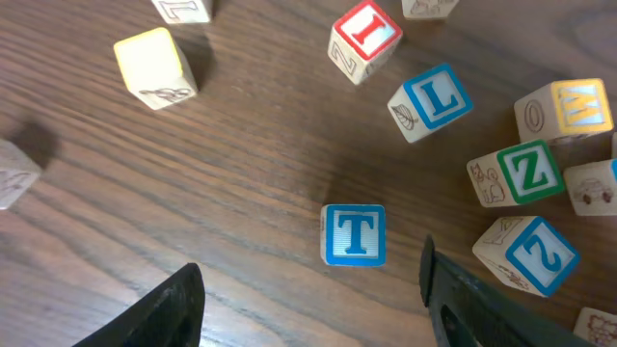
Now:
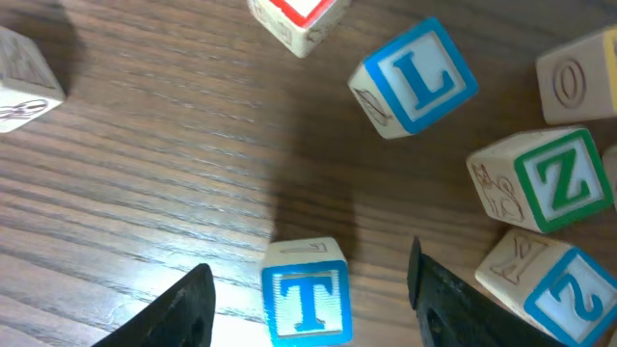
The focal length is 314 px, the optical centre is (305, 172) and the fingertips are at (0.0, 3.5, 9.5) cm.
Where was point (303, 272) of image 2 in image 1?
[355, 211]
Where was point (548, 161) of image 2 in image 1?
[519, 157]
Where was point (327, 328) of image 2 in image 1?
[368, 253]
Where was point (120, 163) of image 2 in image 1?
[226, 139]
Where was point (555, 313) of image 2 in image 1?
[528, 263]
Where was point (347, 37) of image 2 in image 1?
[387, 76]
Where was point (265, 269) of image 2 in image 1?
[329, 207]
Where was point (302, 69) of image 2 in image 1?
[356, 92]
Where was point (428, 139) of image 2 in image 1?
[440, 146]
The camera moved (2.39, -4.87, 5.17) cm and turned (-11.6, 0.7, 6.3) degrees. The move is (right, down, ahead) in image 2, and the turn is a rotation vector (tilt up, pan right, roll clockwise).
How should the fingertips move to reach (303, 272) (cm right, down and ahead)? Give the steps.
In image 1: (355, 211)
Lens distortion: small
With the camera's turn undone = (355, 211) rotated by (11.6, -0.7, -6.3) degrees = (351, 142)
Shift in y = 142 - 272 = -130 px
Pixels from centre = 142 - 172 = -30 px
Depth = (focal length * move down - pixels from centre * move ahead) / shift = (314 * (-4.87) - (-30) * 5.17) / (-130) = (-1529.18 - (-155.1)) / (-130) = -1374.08 / (-130) = 10.6 cm
Right of the camera = (x - centre x) * depth / focal length = (303 - 305) * 10.6 / 314 = -0.1 cm
Down from the camera = (y - centre y) * depth / focal length = (272 - 172) * 10.6 / 314 = 3.4 cm
From the fingertips = (right, down, depth) - fingertips = (-0.1, 3.4, 10.6) - (0.0, 3.5, 9.5) = (-0.1, -0.1, 1.1) cm
Would the fingertips close on that exact spot? maybe
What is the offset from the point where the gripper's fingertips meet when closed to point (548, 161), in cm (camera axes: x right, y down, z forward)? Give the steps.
In image 1: (519, 157)
Lens distortion: small
With the camera's turn undone = (519, 157) rotated by (11.6, -0.7, -6.3) degrees = (515, 68)
Shift in y = 68 - 161 = -93 px
Pixels from centre = 68 - 172 = -104 px
Depth = (focal length * move down - pixels from centre * move ahead) / shift = (314 * (-4.87) - (-104) * 5.17) / (-93) = (-1529.18 - (-537.68)) / (-93) = -991.5 / (-93) = 10.7 cm
Right of the camera = (x - centre x) * depth / focal length = (548 - 305) * 10.7 / 314 = 8.3 cm
Down from the camera = (y - centre y) * depth / focal length = (161 - 172) * 10.7 / 314 = -0.4 cm
From the fingertips = (right, down, depth) - fingertips = (8.3, -0.4, 10.7) - (0.0, 3.5, 9.5) = (8.3, -3.9, 1.2) cm
Would the fingertips close on that exact spot? no
